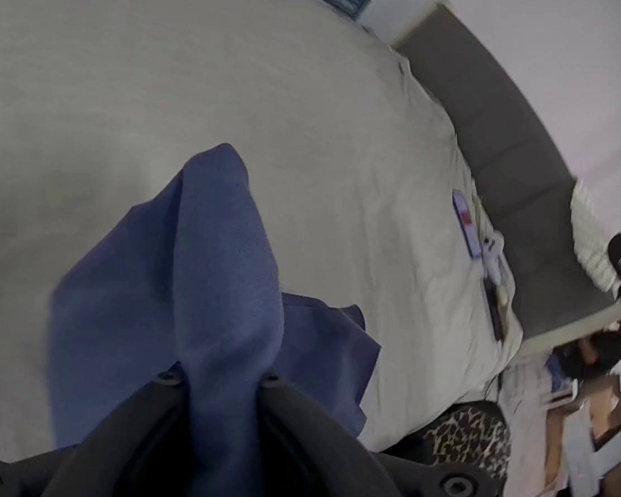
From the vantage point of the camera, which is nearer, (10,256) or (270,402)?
(270,402)

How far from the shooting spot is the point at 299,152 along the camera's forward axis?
40.1 centimetres

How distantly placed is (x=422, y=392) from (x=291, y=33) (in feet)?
2.243

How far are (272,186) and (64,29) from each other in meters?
0.313

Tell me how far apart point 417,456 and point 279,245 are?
1.278 feet

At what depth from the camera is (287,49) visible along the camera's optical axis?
1.658 ft

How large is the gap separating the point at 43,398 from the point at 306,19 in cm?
87.7

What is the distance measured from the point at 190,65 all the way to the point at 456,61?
3.122 ft

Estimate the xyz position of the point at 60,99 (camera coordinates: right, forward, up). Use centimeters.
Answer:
(-22.2, 20.1, 13.8)

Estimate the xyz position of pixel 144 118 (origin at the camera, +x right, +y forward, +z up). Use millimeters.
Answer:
(-158, 260, 128)

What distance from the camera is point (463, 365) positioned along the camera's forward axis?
1.729 feet

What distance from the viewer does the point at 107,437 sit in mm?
56

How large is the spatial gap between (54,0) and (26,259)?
351 mm

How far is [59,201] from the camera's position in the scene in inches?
7.24

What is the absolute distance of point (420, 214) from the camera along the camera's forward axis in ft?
1.887

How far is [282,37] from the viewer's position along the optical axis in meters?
0.518

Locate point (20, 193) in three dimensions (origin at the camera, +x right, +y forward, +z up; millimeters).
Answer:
(-213, 162, 39)

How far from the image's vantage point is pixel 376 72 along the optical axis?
0.760 metres

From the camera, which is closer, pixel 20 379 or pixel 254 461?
pixel 254 461

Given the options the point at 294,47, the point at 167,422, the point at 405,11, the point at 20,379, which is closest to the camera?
the point at 167,422

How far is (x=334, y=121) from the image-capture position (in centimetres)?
49.5

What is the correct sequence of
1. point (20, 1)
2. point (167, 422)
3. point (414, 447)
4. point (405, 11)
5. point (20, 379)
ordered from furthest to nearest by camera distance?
1. point (405, 11)
2. point (414, 447)
3. point (20, 1)
4. point (20, 379)
5. point (167, 422)
